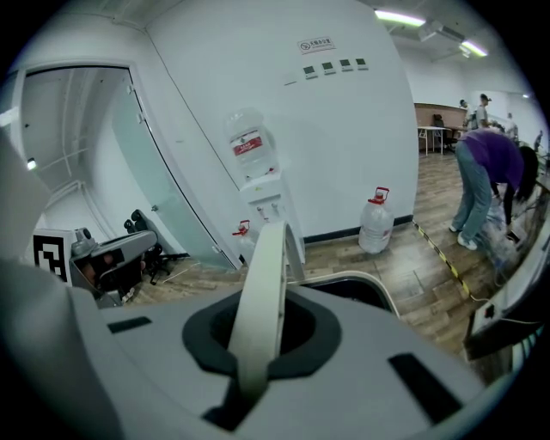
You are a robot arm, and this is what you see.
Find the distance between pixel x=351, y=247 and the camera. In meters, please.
1.087 meters, roughly.
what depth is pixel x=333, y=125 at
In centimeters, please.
The depth is 72.9 centimeters.
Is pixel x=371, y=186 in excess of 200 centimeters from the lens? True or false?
false
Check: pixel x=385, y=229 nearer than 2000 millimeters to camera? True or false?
true
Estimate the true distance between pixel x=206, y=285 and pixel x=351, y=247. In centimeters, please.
Straight line: 157.1 centimeters.
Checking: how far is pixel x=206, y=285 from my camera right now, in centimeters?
About 129.0 centimeters.
